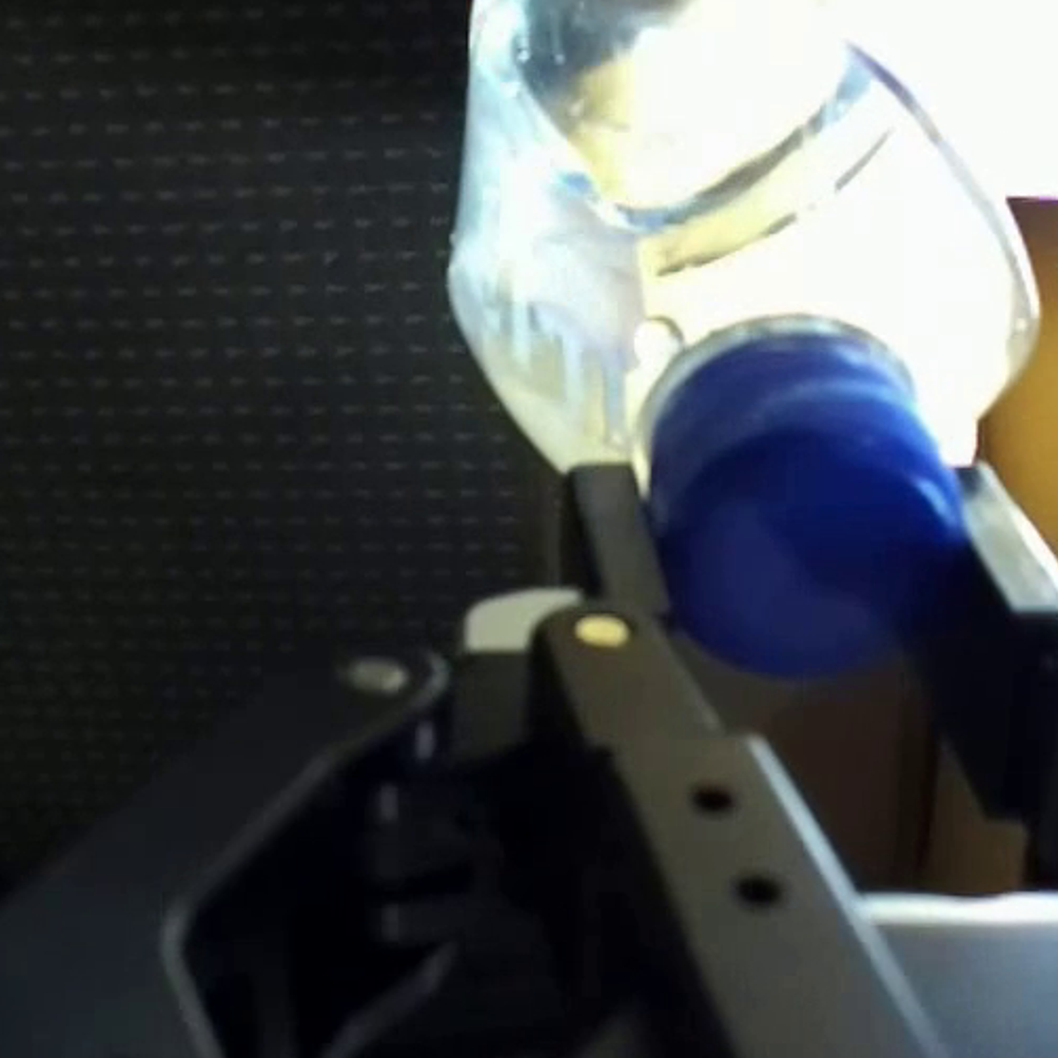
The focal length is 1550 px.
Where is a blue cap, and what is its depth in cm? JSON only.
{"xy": [804, 490], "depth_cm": 15.7}
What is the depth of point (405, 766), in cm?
11.4
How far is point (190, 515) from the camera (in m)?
1.089
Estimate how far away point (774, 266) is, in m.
0.188
